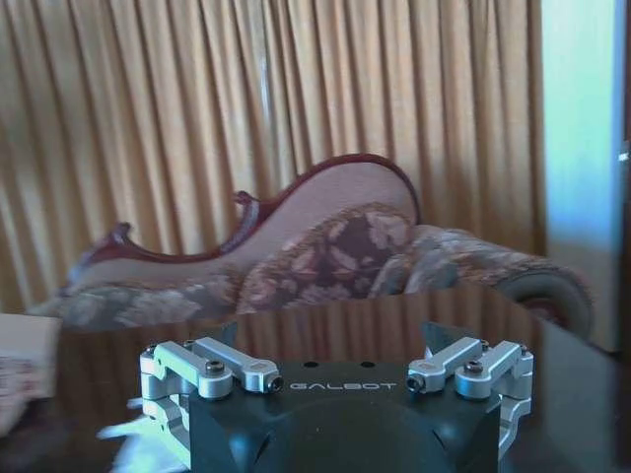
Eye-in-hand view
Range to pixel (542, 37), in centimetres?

Approximately 186.4 centimetres.

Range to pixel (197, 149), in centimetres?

Approximately 221.6 centimetres.

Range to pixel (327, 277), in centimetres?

Approximately 150.7 centimetres.

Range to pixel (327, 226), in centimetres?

Approximately 153.3 centimetres.

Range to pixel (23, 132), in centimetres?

Approximately 214.8 centimetres.

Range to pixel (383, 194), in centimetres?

Approximately 170.2 centimetres.

